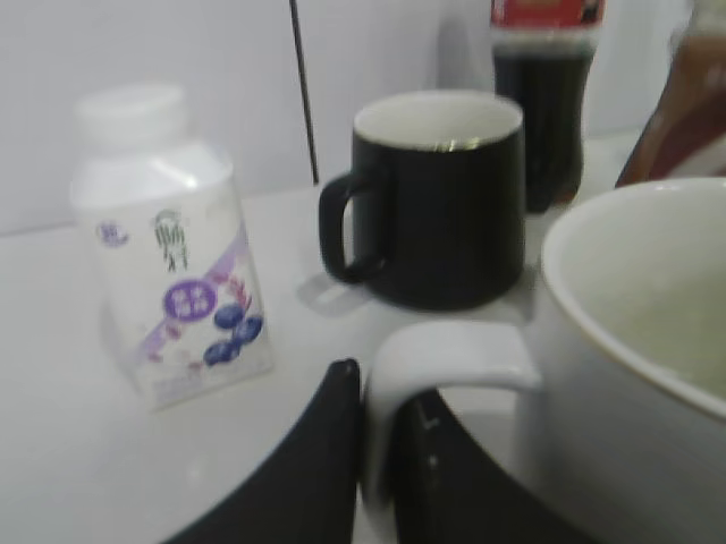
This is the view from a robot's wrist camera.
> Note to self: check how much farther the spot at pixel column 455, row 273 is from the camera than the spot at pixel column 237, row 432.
about 4.5 cm
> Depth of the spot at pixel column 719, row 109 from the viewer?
about 17.2 cm
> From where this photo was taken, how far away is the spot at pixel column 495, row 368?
about 9.0 cm
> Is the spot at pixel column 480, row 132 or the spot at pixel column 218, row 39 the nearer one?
the spot at pixel column 480, row 132
